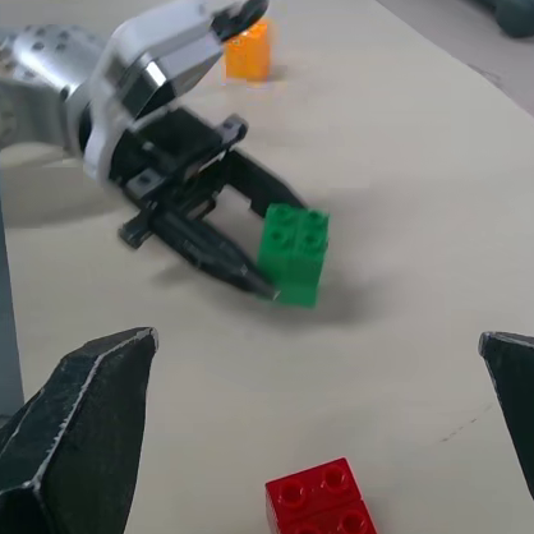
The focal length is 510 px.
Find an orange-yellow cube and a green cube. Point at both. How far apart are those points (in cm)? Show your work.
Orange-yellow cube: at (245, 53), depth ≈ 40.8 cm
Green cube: at (294, 238), depth ≈ 24.0 cm
Gap in the image plane ≈ 17.1 cm
Depth gap = 40.8 - 24.0 = 16.8 cm
Distance = √(gap in the image plane² + depth gap²) = √(17.1² + 16.8²) = 24.0 cm
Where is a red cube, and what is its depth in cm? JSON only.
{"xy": [320, 520], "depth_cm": 17.6}
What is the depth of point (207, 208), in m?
0.290
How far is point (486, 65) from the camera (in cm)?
44.7
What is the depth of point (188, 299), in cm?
26.9
